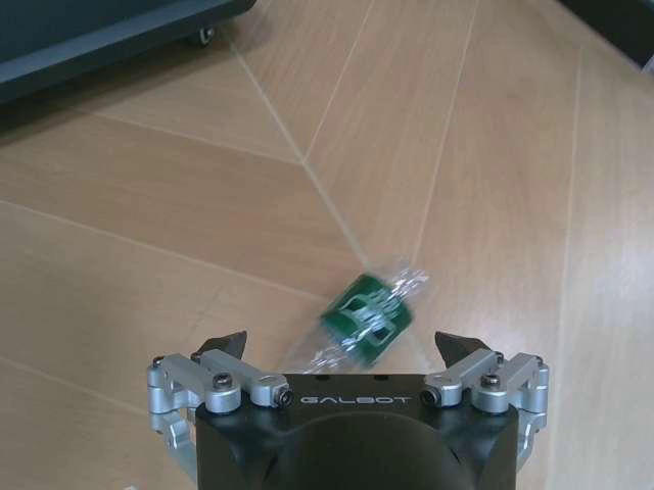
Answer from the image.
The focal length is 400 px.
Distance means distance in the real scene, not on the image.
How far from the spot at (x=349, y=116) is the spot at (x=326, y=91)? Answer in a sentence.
In the real scene, the spot at (x=326, y=91) and the spot at (x=349, y=116) are separated by 0.049 metres, point to point.

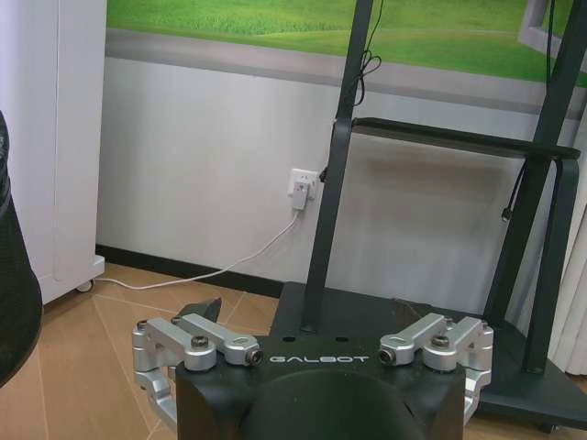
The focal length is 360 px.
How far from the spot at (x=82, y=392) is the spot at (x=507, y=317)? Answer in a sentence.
In the real scene, the spot at (x=507, y=317) and the spot at (x=82, y=392) are separated by 1.141 metres, point to point.

